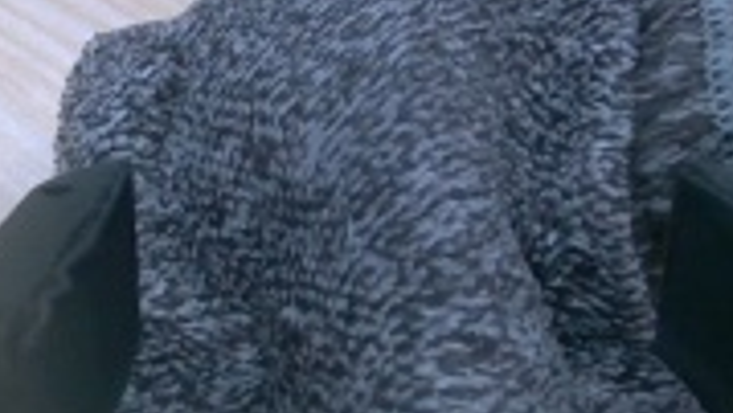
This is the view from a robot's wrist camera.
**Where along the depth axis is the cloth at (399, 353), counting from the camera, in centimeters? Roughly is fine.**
It's roughly 8 centimeters from the lens.

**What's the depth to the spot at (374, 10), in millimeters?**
98 millimeters from the camera.

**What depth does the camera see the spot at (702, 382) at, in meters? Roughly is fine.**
The camera is 0.09 meters from the spot at (702, 382).

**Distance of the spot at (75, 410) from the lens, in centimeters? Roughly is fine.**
8 centimeters or so.

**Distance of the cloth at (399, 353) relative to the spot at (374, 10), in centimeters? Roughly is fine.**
Straight line: 4 centimeters.

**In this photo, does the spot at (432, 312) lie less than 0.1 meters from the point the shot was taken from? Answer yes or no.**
yes

